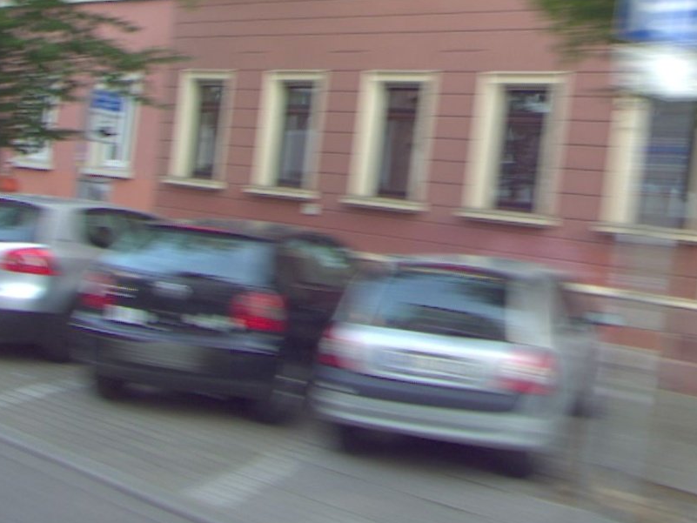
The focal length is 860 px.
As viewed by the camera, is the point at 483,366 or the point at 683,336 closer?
the point at 483,366

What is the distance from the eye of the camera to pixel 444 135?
12265 millimetres

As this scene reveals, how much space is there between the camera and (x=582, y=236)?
1070 cm

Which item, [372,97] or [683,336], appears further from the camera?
[372,97]

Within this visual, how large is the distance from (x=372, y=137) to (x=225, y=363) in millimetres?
7404

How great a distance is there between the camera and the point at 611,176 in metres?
10.5

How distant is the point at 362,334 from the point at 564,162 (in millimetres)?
6073

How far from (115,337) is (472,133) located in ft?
21.8

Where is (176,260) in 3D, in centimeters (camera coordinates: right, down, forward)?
(-144, -1, 789)

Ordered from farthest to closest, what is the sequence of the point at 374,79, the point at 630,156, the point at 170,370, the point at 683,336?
1. the point at 374,79
2. the point at 630,156
3. the point at 683,336
4. the point at 170,370

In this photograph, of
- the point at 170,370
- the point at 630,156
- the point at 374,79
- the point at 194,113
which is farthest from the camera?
the point at 194,113

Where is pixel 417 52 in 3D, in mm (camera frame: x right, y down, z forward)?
(1014, -2962, 12708)

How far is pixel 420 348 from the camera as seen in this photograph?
5570 millimetres

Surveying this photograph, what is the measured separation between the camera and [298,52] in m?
14.3

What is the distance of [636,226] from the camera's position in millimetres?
10382

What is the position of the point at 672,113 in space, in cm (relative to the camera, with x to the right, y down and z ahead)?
(195, -87, 497)

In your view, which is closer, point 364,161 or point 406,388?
point 406,388

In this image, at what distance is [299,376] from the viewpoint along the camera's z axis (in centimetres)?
695

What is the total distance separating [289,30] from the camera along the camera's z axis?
14502 mm

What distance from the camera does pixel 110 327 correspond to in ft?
22.0

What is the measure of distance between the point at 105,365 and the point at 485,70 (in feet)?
23.3

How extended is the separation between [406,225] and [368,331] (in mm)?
6960

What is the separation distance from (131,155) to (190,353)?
1126 cm
